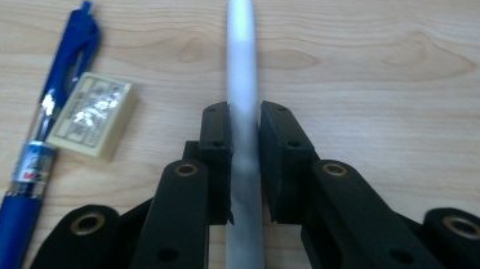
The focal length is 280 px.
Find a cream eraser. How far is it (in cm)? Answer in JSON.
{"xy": [93, 115], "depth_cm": 10.7}
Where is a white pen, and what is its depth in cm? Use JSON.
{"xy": [241, 57], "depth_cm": 10.9}
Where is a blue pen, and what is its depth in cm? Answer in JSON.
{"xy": [34, 164], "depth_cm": 10.3}
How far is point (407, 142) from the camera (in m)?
0.109
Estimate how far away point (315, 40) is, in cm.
12.9
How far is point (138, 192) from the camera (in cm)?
10.7
